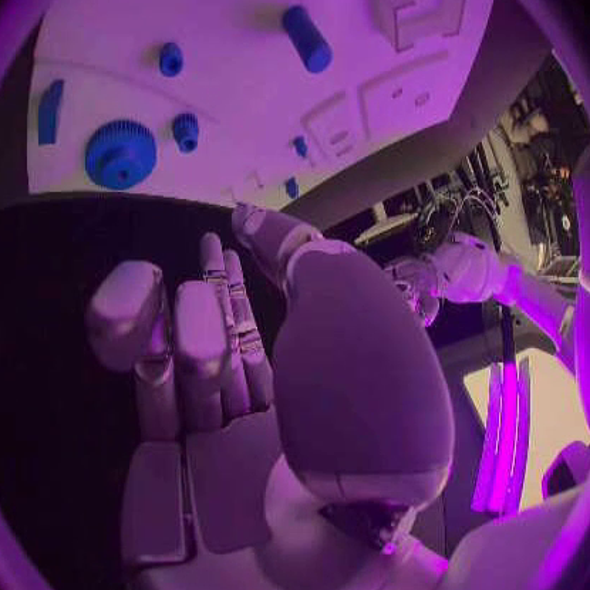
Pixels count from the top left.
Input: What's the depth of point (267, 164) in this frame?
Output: 224 millimeters
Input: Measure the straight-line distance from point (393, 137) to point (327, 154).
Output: 116 millimeters
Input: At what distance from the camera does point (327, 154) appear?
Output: 241 millimeters
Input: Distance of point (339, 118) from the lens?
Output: 177 millimeters
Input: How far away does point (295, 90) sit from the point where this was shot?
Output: 129 millimeters
